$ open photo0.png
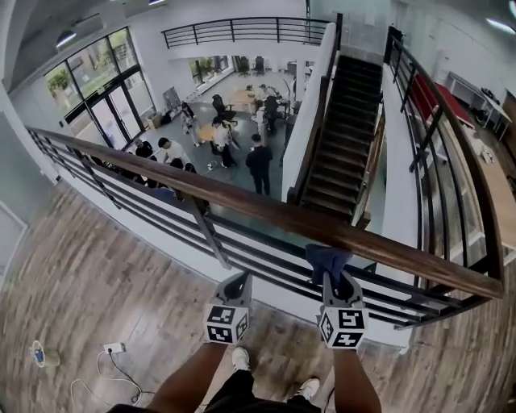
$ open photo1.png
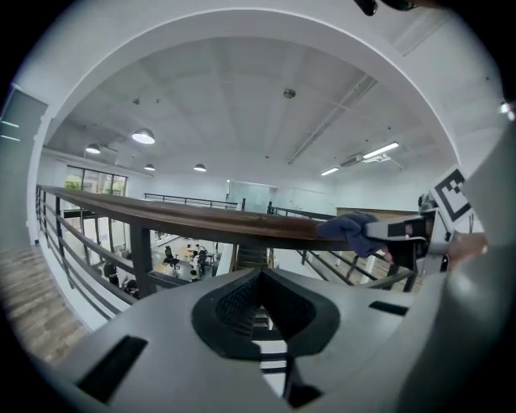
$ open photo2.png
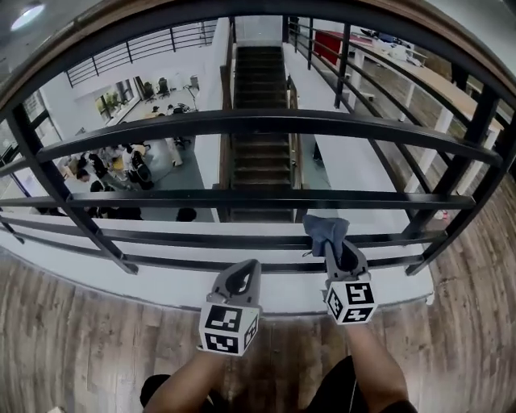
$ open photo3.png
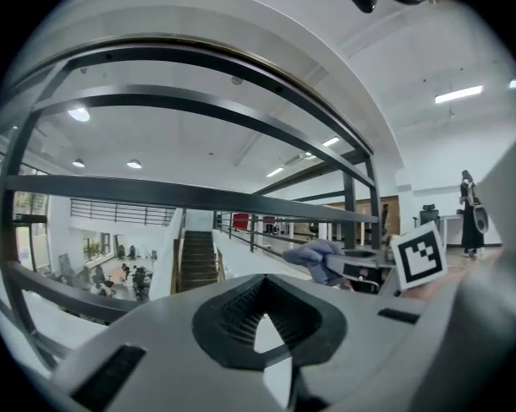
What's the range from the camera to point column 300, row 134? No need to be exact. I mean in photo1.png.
Estimated at 3.9 m.
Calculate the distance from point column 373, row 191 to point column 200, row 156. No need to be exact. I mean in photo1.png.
Just about 8.5 m.
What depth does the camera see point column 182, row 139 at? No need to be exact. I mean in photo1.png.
4.5 m.
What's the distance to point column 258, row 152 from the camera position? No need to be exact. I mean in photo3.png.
About 5.4 m.
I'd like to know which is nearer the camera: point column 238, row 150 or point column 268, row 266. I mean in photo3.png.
Point column 268, row 266 is closer.
